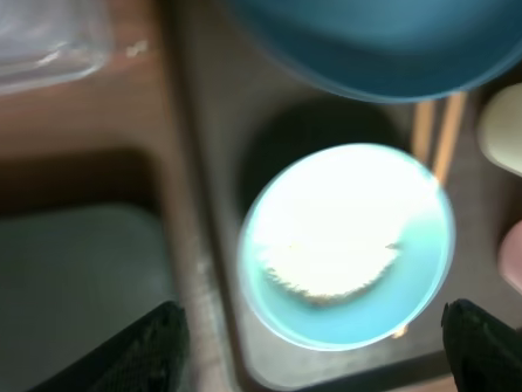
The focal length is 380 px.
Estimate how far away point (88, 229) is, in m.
0.220
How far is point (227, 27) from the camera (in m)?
0.215
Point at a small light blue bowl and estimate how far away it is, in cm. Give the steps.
Pixel: (361, 172)
Edges: (291, 165), (400, 328)
Apparent size = √((400 - 291)² + (328 - 165)²) = 196 px
True size ≈ 11.9 cm
Distance = focal length · true size / apparent size = 380 · 11.9 / 196 = 23.1 cm
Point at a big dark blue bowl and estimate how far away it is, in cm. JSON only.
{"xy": [392, 38], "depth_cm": 22.8}
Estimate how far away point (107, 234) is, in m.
0.224
